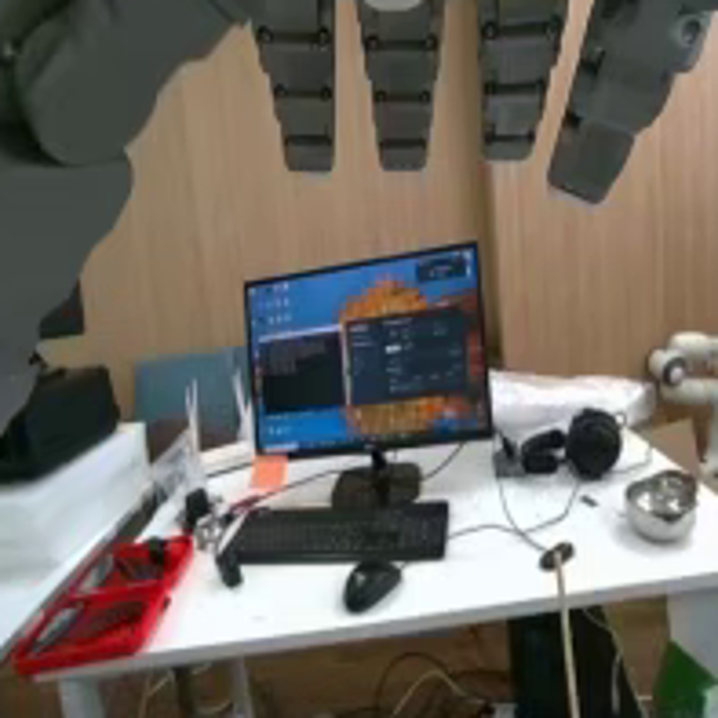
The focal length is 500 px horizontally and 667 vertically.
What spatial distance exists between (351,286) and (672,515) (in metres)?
0.704

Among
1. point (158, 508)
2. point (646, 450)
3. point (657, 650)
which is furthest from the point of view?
point (657, 650)

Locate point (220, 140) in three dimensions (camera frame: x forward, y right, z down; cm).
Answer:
(280.8, -78.3, -93.4)

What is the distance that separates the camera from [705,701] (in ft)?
3.459

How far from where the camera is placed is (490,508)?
1018 millimetres

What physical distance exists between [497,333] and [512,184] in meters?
0.598

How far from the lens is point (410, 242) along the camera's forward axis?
2810 millimetres

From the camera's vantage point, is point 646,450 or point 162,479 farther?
point 162,479

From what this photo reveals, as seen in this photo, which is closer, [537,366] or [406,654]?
[406,654]

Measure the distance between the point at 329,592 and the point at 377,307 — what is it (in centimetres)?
48.1

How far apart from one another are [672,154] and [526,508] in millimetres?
2224

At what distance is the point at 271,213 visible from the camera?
283.4 cm

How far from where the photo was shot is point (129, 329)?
2950mm

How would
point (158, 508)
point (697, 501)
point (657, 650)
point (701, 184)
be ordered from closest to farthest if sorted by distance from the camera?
point (697, 501)
point (158, 508)
point (657, 650)
point (701, 184)

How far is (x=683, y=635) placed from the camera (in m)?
0.799

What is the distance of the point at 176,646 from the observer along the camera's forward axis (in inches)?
31.65

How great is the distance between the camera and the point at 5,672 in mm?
2201

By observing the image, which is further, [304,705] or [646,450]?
[304,705]

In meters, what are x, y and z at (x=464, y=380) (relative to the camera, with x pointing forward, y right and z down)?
(1.092, 0.231, 0.035)

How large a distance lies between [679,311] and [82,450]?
276.6cm

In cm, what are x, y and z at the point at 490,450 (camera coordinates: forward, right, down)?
(127.6, 33.5, 17.5)

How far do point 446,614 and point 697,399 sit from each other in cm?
224.8

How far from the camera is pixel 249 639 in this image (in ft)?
2.600
